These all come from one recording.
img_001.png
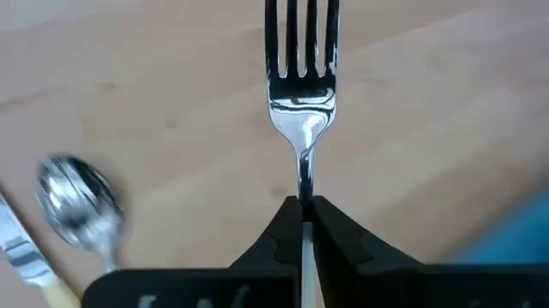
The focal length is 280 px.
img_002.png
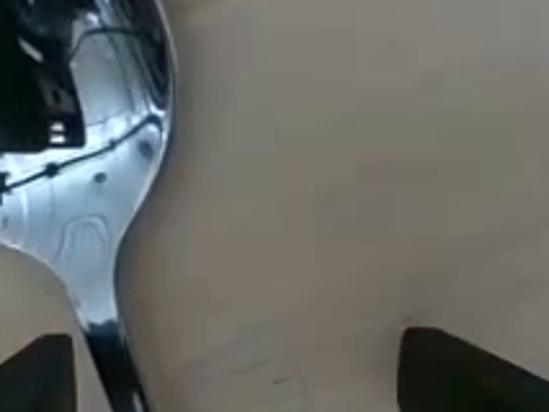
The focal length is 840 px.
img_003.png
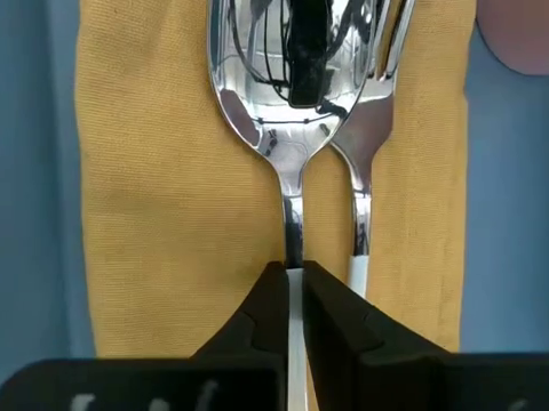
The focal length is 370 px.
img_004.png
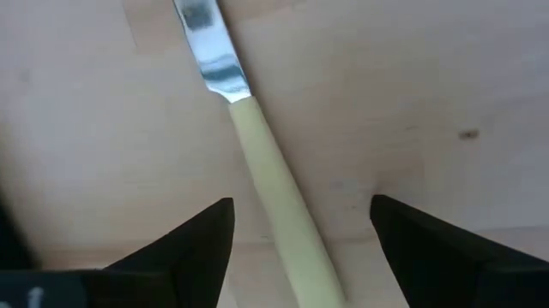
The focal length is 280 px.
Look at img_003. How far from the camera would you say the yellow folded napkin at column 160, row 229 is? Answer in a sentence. I'd say 0.098 meters.
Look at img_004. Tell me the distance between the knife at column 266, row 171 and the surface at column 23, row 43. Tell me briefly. Around 0.116 meters, point to point.
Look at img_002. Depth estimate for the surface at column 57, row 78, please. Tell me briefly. Close to 0.091 meters.
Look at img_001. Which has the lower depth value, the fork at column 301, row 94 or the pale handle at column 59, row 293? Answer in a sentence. The nearer one is the fork.
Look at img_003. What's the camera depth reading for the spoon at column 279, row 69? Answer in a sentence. It's about 0.094 meters away.
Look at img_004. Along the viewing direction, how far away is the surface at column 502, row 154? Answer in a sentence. It's about 0.089 meters away.
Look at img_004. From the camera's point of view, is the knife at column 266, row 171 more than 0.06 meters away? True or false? True
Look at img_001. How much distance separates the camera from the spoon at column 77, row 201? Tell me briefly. Roughly 0.166 meters from the viewpoint.
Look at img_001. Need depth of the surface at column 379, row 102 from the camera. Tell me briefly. 0.245 meters or so.
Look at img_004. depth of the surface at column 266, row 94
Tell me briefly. Looks like 0.100 meters.
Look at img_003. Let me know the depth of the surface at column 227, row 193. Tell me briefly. Close to 0.102 meters.
